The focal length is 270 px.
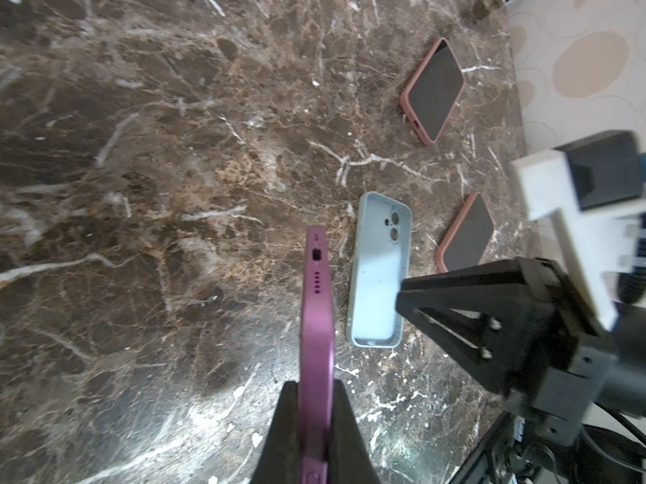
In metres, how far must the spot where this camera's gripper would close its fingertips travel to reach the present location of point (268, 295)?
0.136

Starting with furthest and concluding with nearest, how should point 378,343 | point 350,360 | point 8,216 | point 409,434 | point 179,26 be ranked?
1. point 409,434
2. point 378,343
3. point 350,360
4. point 179,26
5. point 8,216

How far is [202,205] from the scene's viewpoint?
19.6cm

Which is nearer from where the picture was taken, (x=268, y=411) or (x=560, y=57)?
(x=268, y=411)

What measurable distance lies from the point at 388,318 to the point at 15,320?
0.292 m

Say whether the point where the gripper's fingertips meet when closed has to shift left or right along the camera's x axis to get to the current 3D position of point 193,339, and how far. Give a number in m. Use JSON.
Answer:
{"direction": "left", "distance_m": 0.087}

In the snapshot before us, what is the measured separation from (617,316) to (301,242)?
8.19 inches

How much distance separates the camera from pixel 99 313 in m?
0.157

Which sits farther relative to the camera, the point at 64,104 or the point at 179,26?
the point at 179,26

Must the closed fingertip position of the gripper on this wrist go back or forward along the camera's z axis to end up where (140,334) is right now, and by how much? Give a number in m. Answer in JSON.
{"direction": "forward", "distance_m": 0.075}

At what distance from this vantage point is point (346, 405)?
7.9 centimetres

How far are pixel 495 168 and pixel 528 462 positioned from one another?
0.472 metres

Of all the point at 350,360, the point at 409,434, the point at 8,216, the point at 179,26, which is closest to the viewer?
the point at 8,216

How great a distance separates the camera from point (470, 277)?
19.9 centimetres

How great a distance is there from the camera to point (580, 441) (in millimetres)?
386

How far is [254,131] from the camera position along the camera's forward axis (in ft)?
0.736

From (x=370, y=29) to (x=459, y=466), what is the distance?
0.532m

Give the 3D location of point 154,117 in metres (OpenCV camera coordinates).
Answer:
(-0.116, -0.080, 0.181)

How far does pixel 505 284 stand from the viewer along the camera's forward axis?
0.577 feet

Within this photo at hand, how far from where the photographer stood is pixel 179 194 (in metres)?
0.187

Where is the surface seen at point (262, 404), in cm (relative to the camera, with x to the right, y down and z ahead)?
(-4.9, 12.1, 21.4)

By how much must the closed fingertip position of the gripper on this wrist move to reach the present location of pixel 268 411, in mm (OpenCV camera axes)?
(-39, 77, 123)

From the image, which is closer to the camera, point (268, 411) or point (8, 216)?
point (8, 216)

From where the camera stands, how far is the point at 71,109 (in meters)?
0.155

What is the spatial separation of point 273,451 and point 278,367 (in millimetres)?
170

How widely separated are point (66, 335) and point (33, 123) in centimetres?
11.4

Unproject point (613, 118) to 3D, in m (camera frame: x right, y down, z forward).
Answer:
(0.551, -0.220, 0.543)
